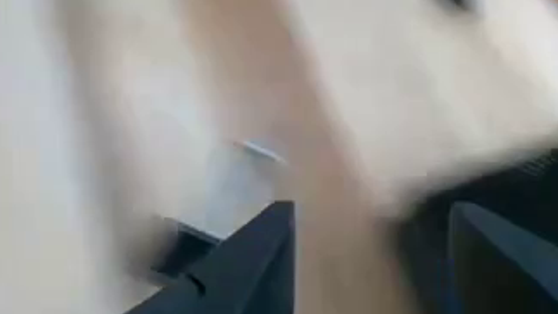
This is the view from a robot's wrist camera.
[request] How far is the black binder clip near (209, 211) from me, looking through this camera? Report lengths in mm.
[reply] 191 mm.
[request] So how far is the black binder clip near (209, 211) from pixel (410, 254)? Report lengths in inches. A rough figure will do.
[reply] 3 in.
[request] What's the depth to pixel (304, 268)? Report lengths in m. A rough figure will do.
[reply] 0.19 m.
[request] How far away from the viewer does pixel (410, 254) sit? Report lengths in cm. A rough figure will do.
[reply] 19 cm.
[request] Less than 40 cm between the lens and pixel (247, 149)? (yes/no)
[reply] Yes.
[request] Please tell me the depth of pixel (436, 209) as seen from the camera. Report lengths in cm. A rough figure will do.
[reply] 19 cm.
